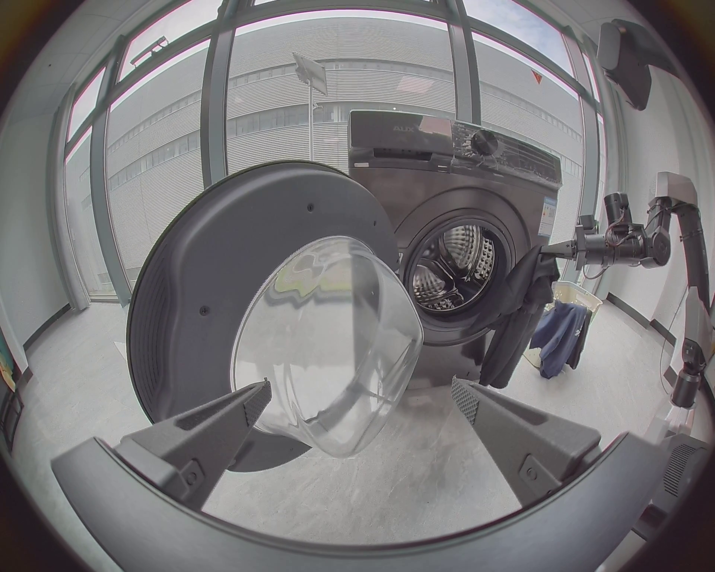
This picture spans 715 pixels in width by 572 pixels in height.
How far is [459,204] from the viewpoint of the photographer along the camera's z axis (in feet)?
1.31

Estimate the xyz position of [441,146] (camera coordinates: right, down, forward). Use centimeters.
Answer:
(17.5, -29.1, 33.0)

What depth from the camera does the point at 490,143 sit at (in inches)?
12.30

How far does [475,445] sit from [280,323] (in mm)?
731

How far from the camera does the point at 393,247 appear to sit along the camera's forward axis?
0.36 meters

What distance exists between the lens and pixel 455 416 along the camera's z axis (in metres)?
0.57

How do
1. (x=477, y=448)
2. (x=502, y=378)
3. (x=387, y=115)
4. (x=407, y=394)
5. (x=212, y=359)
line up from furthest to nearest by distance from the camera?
(x=407, y=394) > (x=502, y=378) > (x=477, y=448) > (x=387, y=115) > (x=212, y=359)

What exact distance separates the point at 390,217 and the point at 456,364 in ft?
1.86

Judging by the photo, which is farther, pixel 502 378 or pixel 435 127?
pixel 502 378

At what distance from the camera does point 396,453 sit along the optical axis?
47.4 cm

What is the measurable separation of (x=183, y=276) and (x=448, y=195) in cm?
47.6

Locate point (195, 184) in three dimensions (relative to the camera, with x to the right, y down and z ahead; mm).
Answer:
(-989, -624, 874)

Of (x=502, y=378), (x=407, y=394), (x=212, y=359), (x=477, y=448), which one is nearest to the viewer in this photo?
(x=212, y=359)

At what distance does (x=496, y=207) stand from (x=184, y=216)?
1.888ft

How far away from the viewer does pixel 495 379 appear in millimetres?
552

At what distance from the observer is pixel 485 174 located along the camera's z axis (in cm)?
35.6

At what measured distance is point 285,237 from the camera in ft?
0.55

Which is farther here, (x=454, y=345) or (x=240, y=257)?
(x=454, y=345)

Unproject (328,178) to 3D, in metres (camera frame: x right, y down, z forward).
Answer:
(-0.031, -0.116, 0.191)

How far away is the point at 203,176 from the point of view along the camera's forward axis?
2.788 feet

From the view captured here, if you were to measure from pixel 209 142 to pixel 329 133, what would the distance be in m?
0.70

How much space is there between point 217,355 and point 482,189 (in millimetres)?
558
